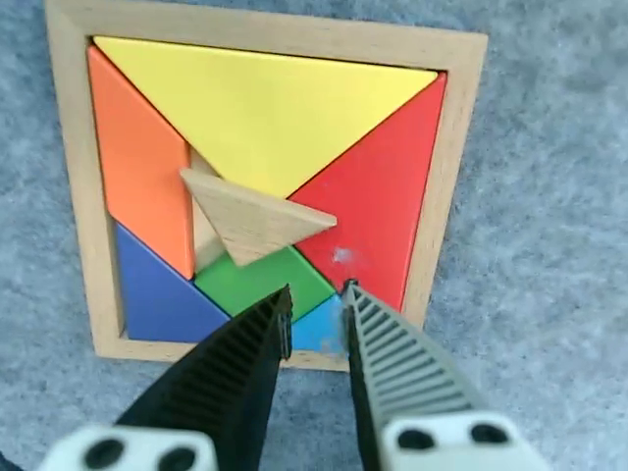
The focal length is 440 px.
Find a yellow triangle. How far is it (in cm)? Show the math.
Location: (269, 118)
Edges: (251, 187), (265, 54)
Span in the image = √((265 − 251)² + (187 − 54)²) = 134 px
Actual span ≈ 3.9 cm
Distance from the camera = focal length × actual span ÷ span in the image = 440 × 3.9 ÷ 134 = 12.8 cm
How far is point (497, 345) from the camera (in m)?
0.18
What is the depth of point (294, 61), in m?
0.13
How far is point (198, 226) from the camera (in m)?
0.15
